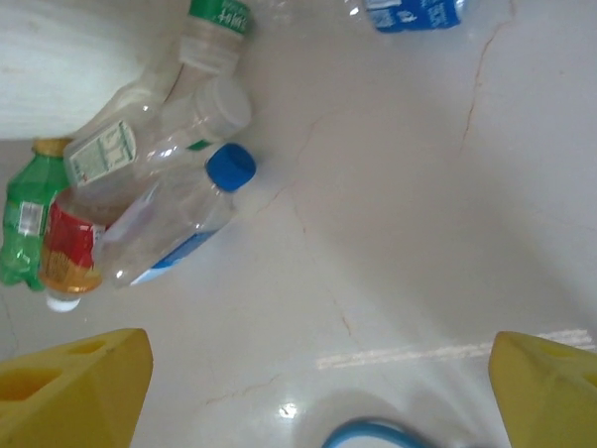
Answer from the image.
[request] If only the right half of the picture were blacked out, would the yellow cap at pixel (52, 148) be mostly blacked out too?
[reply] no
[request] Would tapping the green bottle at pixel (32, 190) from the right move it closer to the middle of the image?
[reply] no
